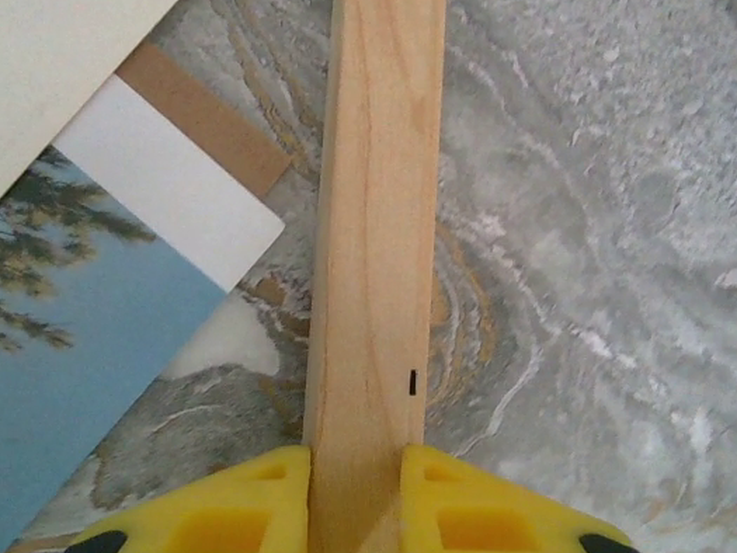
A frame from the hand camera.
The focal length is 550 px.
measured fingertip distance to the brown board at (204, 118):
7cm.
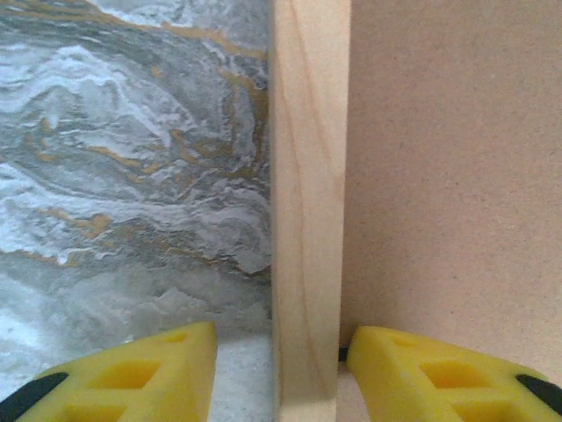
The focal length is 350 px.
measured fingertip distance to the board at (457, 158):
6cm.
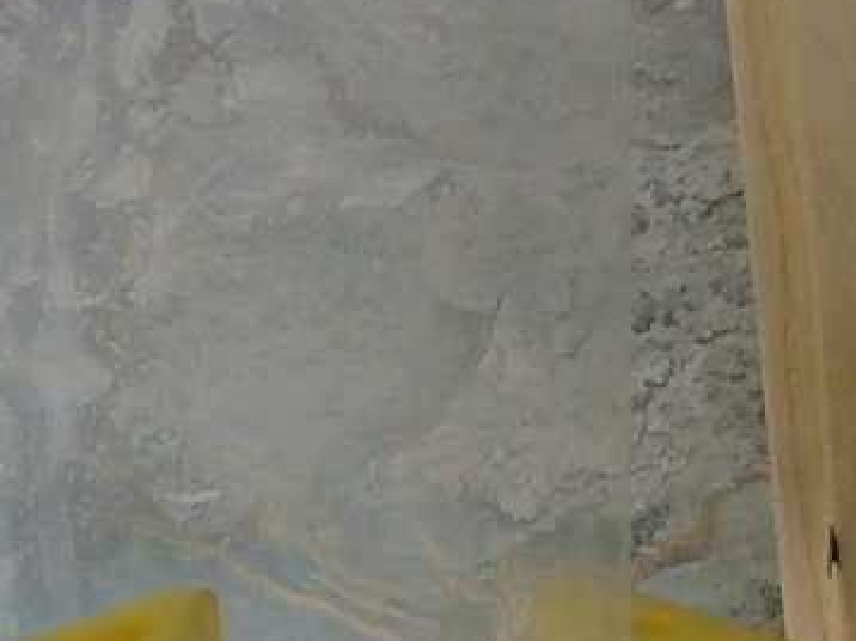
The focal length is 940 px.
measured fingertip distance to the wood rail at (842, 178):
7cm.
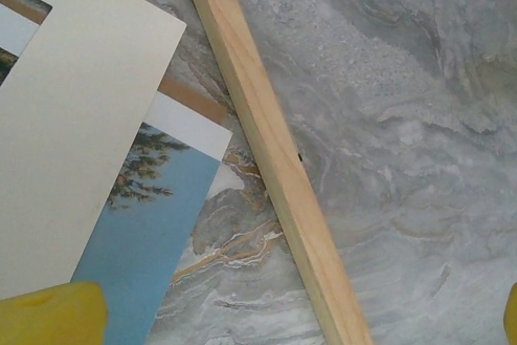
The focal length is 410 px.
measured fingertip distance to the thin brown strip at (192, 99):
12cm.
